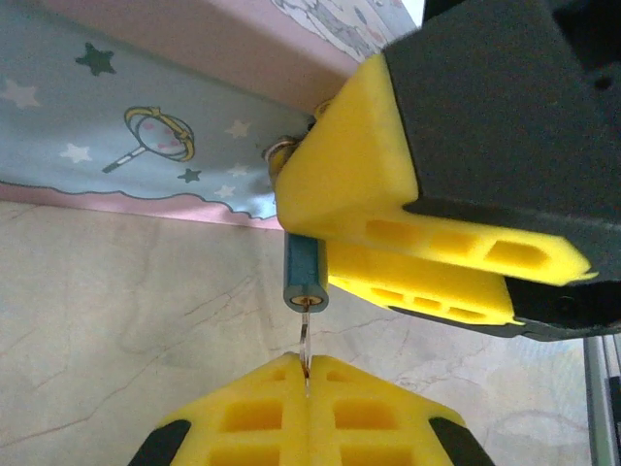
> Say the depth of the point at (x=338, y=105).
(A) 0.076 m
(B) 0.043 m
(A) 0.076 m
> Say the depth of the point at (x=267, y=60).
(A) 0.078 m
(B) 0.160 m
(A) 0.078 m
> Say the depth of the point at (x=325, y=263).
(A) 0.093 m
(B) 0.047 m
(C) 0.182 m
(A) 0.093 m
> Say the depth of the point at (x=50, y=423).
(A) 0.045 m
(B) 0.082 m
(C) 0.013 m
(D) 0.025 m
(B) 0.082 m
> Say the depth of the point at (x=300, y=258).
(A) 0.145 m
(B) 0.089 m
(B) 0.089 m
